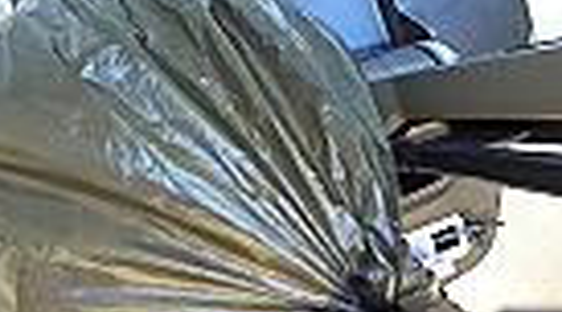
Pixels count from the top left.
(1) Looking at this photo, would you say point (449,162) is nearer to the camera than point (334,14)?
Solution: yes
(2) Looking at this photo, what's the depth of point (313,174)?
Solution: 5.1 inches
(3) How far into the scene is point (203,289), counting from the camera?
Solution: 4.8 inches
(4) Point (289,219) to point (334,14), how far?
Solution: 17.3 inches
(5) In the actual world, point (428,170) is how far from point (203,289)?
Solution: 7.8 inches
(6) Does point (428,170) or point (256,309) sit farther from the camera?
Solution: point (428,170)
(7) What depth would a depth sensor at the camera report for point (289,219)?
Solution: 4.8 inches
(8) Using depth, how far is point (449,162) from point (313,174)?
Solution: 5.9 inches
